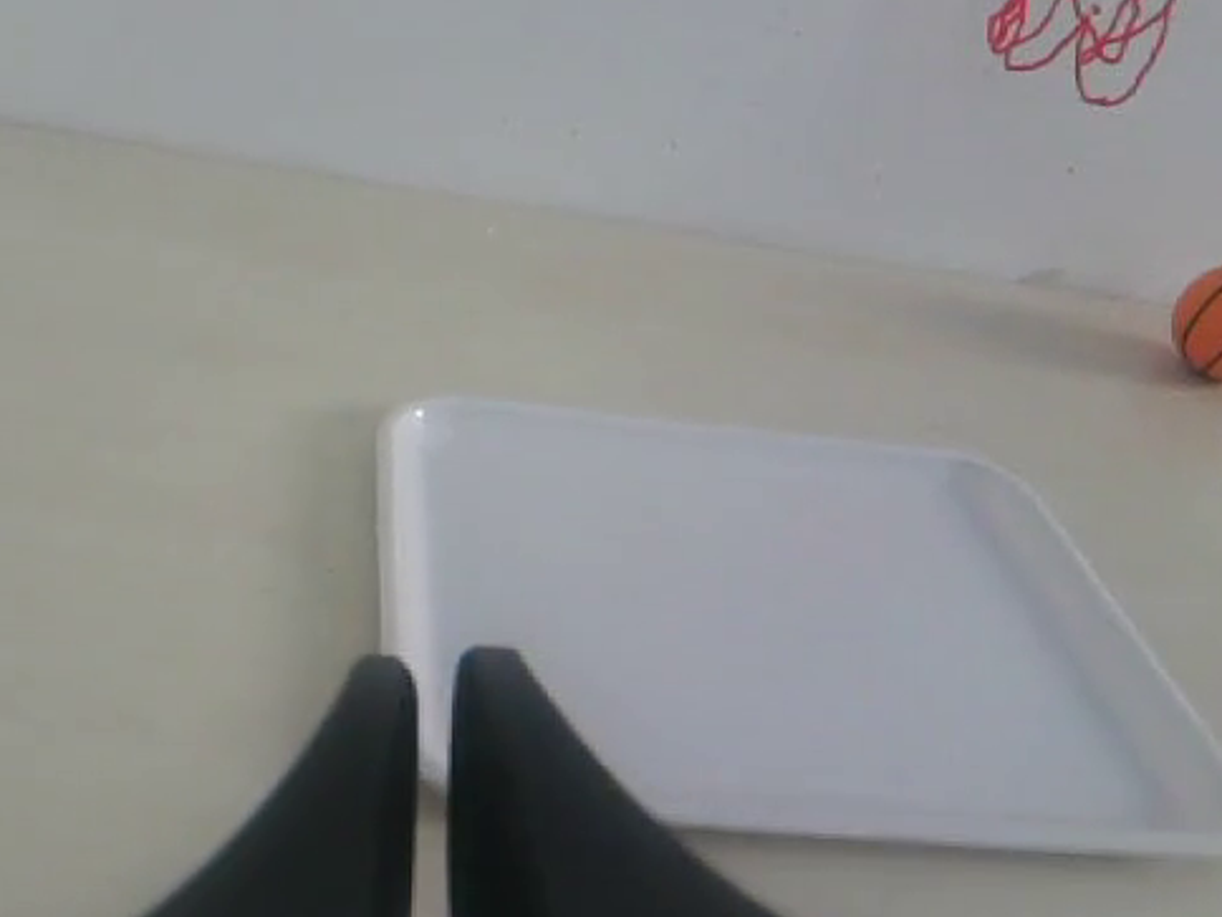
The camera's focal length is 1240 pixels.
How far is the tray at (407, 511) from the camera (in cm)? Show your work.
Actual size ≈ 26.8 cm
Opposite edges: (379, 591), (1169, 677)
Size in pixels = √((1169 − 379)² + (677 − 591)²) = 795 px
Distance = focal length × actual size / size in pixels = 1240 × 26.8 / 795 = 41.8 cm
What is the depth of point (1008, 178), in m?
0.656
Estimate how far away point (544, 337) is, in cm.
55.6
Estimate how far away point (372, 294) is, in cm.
56.2
